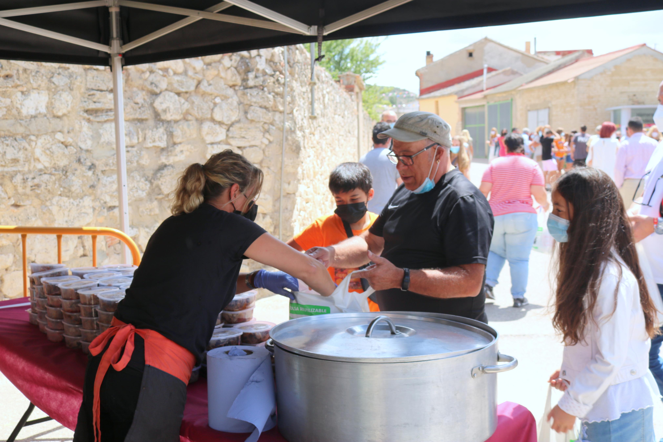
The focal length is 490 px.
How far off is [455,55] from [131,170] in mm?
40248

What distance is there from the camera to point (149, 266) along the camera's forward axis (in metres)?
1.55

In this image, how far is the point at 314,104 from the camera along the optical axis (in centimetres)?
659

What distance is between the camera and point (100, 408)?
149 cm

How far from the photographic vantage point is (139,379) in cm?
144

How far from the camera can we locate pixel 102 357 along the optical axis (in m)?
1.52

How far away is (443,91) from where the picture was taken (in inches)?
1512

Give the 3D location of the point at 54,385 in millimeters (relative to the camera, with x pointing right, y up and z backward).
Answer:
(-1062, -631, -1897)

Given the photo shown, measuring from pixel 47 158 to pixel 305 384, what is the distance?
390 centimetres

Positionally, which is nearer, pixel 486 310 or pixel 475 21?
pixel 475 21

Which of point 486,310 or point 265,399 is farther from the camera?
point 486,310

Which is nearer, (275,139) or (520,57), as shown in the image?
(275,139)

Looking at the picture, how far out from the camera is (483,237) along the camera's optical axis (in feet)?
5.98

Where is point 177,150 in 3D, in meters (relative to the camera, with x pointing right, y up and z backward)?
(-1.54, 0.71, -4.93)

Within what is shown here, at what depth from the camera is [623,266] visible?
5.64 ft

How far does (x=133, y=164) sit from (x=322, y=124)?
138 inches

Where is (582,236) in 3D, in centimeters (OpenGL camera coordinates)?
(89, -6, -175)

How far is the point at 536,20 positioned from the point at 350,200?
3.95 feet

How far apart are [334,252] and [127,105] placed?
336cm

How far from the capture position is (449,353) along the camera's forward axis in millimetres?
1041

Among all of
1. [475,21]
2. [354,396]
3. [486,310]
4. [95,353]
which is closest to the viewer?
[354,396]

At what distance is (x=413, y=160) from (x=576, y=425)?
1241mm

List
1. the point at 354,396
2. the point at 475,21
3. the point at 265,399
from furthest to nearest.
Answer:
the point at 475,21 → the point at 265,399 → the point at 354,396
